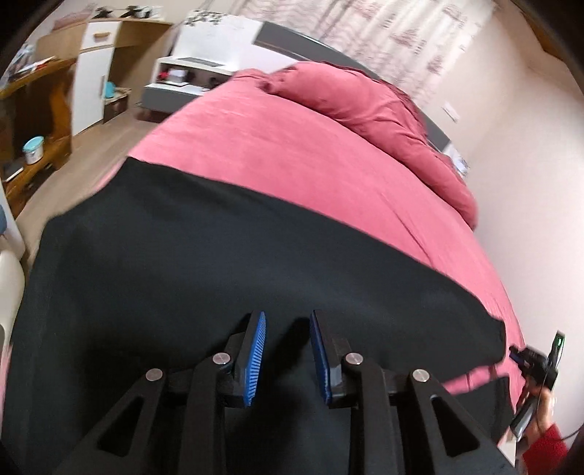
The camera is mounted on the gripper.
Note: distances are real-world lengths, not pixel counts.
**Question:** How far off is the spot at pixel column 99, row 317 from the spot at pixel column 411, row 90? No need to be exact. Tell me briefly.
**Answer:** 213 centimetres or so.

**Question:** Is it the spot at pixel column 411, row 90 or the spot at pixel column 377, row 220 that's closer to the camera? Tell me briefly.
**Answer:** The spot at pixel column 377, row 220 is nearer.

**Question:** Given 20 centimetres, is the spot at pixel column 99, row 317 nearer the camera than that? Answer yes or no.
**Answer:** Yes

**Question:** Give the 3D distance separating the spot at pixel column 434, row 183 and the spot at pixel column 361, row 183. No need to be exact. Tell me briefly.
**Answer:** Approximately 88 centimetres.

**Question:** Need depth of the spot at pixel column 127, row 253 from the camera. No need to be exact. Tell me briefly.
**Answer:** The depth is 13 centimetres.

